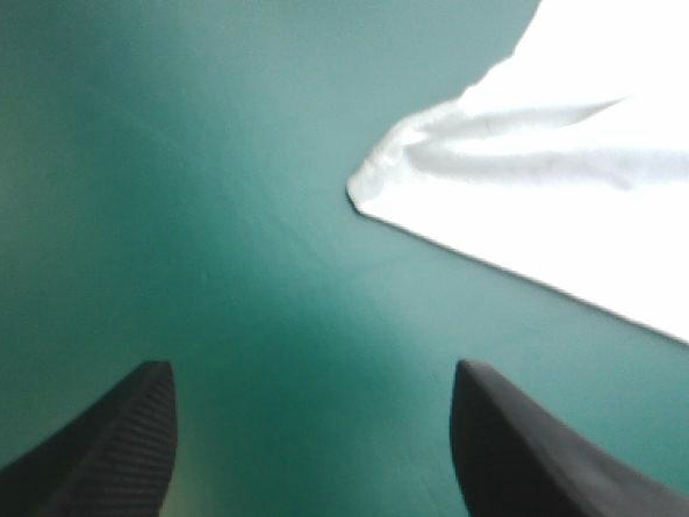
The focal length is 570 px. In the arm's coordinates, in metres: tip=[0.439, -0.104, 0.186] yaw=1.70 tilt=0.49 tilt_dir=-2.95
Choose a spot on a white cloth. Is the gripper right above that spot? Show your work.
White cloth: pixel (547, 173)
Going straight down, the gripper lands at: (327, 363)
Gap right in the image ≈ 0.093 m
Gap up in the image ≈ 0.074 m
Image right, in the arm's axes = (cos(yaw), sin(yaw)) = (cos(1.70), sin(1.70)) = (-0.129, 0.992)
Image up, in the arm's axes = (-sin(yaw), cos(yaw)) = (-0.992, -0.129)
Move = gap right × image right + gap up × image up = 0.093 × (-0.129, 0.992) + 0.074 × (-0.992, -0.129) = (-0.085, 0.083) m
Goal = tip + move = (0.439, -0.104) + (-0.085, 0.083) = (0.354, -0.021) m
Distance to move = √((-0.085)² + 0.083²) = 0.119 m
Lined up (within 0.02 m)? 0.119 ≥ 0.02, so no
